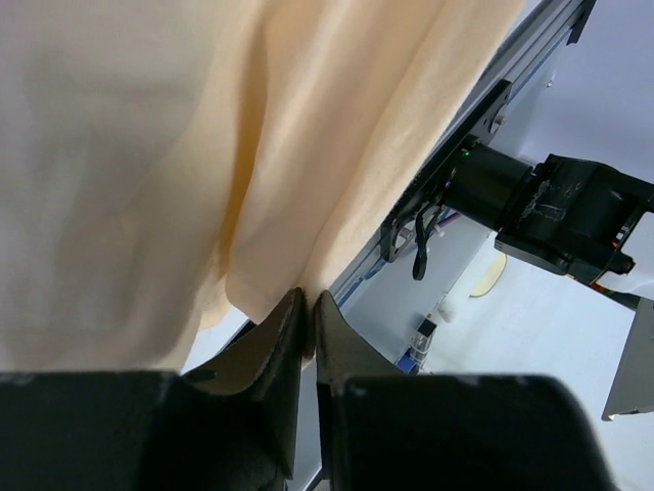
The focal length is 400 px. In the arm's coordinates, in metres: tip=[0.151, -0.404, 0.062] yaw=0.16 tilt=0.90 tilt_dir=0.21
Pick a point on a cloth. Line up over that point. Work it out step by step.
Cloth: pixel (202, 148)
Where the gripper would land: (281, 272)
Error right in the image ≈ -0.005 m
Error up in the image ≈ 0.049 m
Image right, in the arm's axes = (cos(yaw), sin(yaw)) = (cos(0.16), sin(0.16)) = (0.987, 0.159)
Image up, in the arm's axes = (-sin(yaw), cos(yaw)) = (-0.159, 0.987)
Move = error right × image right + error up × image up = -0.005 × (0.987, 0.159) + 0.049 × (-0.159, 0.987) = (-0.013, 0.048) m
New position = tip + move = (0.151, -0.404) + (-0.013, 0.048) = (0.138, -0.356) m
Distance to move = √((-0.013)² + 0.048²) = 0.050 m
Lined up to begin with (within 0.02 m)? 0.050 ≥ 0.02, so no
